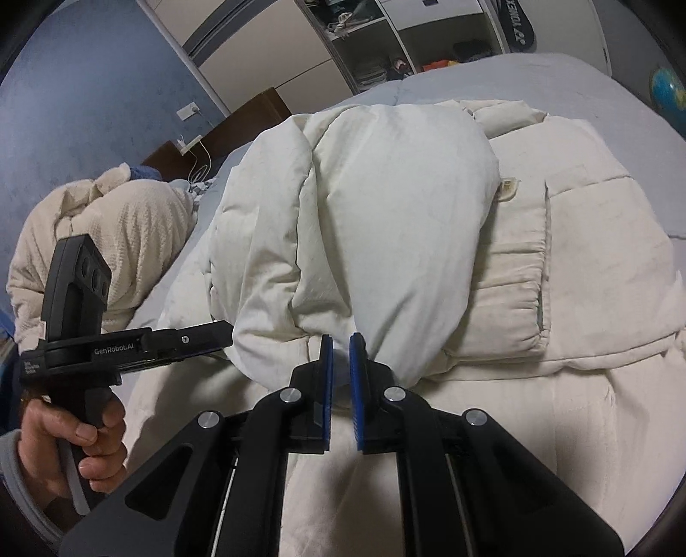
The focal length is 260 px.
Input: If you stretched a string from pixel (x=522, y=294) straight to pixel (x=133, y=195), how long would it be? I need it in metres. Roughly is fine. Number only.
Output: 0.86
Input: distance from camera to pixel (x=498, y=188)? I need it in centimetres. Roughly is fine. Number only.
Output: 15
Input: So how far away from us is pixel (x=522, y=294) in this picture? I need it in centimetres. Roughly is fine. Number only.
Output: 10
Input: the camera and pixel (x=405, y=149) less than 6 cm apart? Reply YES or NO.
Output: NO
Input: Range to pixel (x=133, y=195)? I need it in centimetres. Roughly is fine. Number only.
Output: 56
